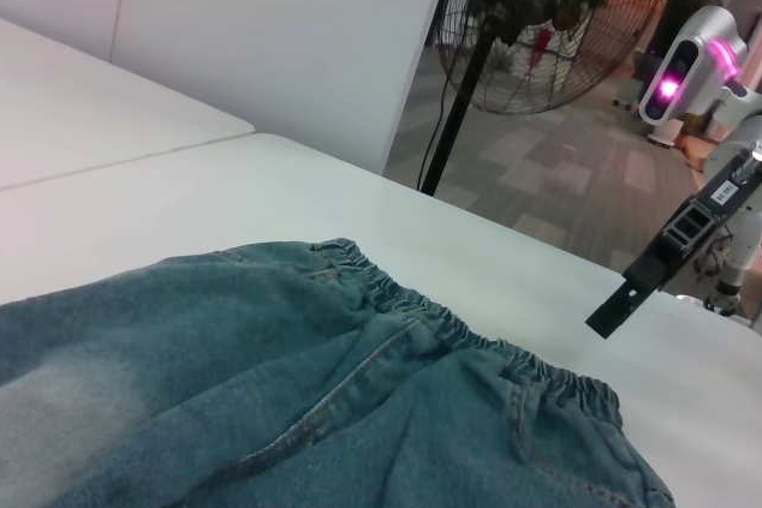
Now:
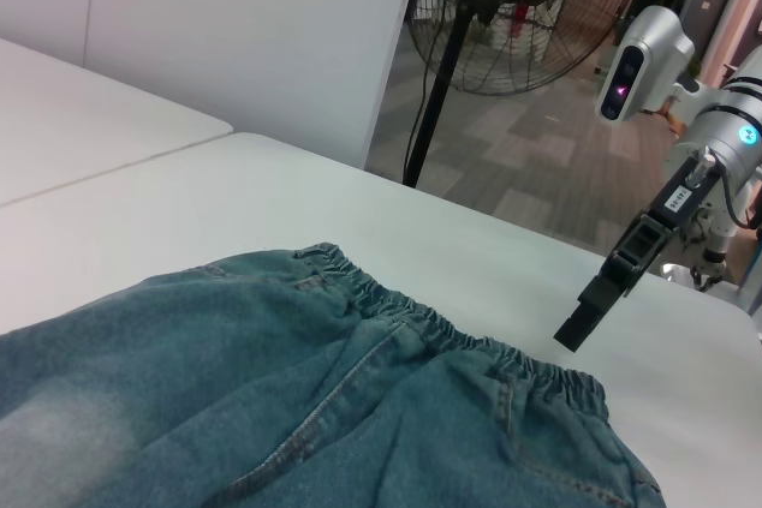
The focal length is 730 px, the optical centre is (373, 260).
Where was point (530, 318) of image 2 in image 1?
[544, 327]
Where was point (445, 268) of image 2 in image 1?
[460, 274]
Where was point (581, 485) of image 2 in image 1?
[593, 488]
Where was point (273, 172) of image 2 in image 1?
[292, 172]
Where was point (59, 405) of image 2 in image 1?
[72, 371]
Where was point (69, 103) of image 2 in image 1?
[94, 95]
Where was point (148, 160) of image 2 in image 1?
[170, 152]
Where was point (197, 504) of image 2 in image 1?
[205, 476]
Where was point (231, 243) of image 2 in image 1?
[248, 235]
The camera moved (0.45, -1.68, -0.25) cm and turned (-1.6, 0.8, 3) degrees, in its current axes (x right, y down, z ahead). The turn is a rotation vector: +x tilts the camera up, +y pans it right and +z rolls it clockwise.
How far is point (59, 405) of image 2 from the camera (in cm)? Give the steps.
Same point in image 1: (72, 371)
Lens distortion: small
Without the rotation = (72, 371) rotated by (1.6, -0.8, -3) degrees = (67, 367)
Shift in y = 367 - 405 = -38 px
Pixels from centre = 367 - 260 = 107 px
Depth = (focal length · move down - pixels from centre · move ahead) / shift = (730 · (-1.68) - 107 · (-0.25)) / (-38) = (-1226.4 - (-26.75)) / (-38) = -1199.65 / (-38) = 31.6 cm
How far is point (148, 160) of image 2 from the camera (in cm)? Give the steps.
Same point in image 1: (170, 152)
Lens distortion: small
Without the rotation = (170, 152) rotated by (1.6, -0.8, -3) degrees = (152, 142)
Shift in y = 142 - 160 = -18 px
Pixels from centre = 142 - 260 = -118 px
Depth = (focal length · move down - pixels from centre · move ahead) / shift = (730 · (-1.68) - (-118) · (-0.25)) / (-18) = (-1226.4 - 29.5) / (-18) = -1255.9 / (-18) = 69.8 cm
